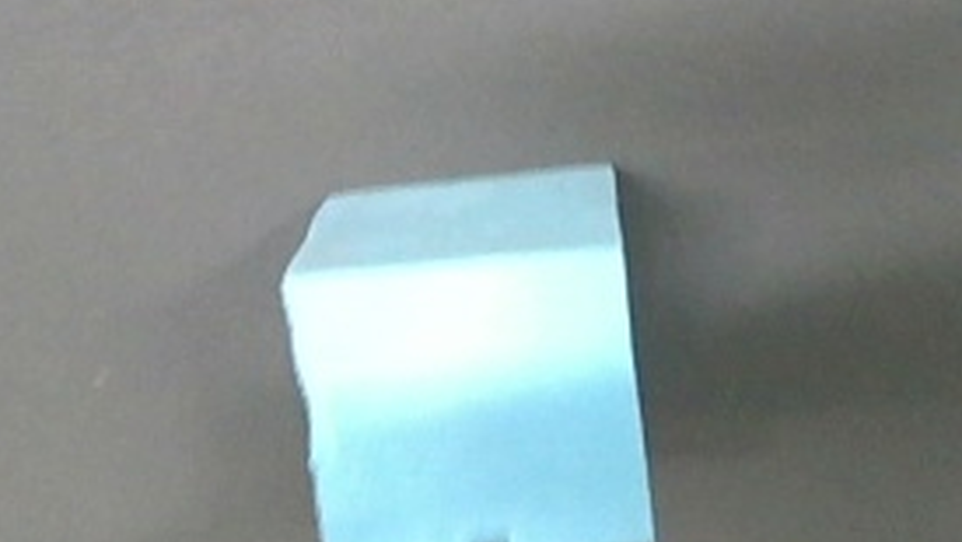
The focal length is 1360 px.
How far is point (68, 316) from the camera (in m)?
0.30
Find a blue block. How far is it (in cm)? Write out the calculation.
Position in the image: (456, 305)
Edge pixels: (305, 395), (632, 359)
Size in the image = √((632 - 305)² + (395 - 359)²) = 329 px
Physical size ≈ 5.7 cm
Depth = focal length · physical size / size in the image = 1360 · 5.7 / 329 = 23.6 cm
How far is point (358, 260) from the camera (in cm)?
23.8
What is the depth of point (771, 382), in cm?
29.4
